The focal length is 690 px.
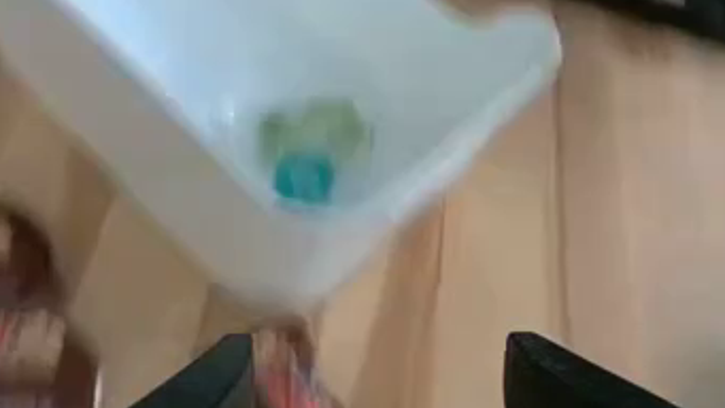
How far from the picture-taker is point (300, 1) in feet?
1.036

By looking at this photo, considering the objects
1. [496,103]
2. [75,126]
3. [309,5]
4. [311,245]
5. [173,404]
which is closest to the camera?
[173,404]

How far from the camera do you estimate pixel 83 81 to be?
226 millimetres

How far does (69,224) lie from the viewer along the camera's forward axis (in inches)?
9.83

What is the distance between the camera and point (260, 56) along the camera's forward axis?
12.41 inches

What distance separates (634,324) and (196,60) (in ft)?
0.715

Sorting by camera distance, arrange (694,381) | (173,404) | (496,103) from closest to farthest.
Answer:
(173,404) → (496,103) → (694,381)

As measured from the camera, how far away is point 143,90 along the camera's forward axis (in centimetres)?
19.7

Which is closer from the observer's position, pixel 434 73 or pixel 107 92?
pixel 107 92

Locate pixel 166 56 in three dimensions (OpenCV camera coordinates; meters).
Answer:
(-0.084, -0.063, 0.301)

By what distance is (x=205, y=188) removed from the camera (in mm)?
205

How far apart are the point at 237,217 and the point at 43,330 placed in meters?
0.069

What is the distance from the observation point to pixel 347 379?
24.6 cm

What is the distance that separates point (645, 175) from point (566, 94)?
0.057 metres

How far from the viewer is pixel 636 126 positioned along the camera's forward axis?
0.365 metres

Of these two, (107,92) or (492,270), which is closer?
(107,92)

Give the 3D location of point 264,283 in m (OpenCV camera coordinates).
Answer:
(-0.033, 0.027, 0.231)

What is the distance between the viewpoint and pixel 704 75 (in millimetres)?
405

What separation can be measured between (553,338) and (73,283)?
184 mm

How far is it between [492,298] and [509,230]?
37mm

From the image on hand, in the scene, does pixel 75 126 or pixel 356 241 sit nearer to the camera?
pixel 356 241

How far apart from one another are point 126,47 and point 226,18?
50 mm

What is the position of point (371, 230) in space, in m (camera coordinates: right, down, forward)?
(0.002, 0.009, 0.219)
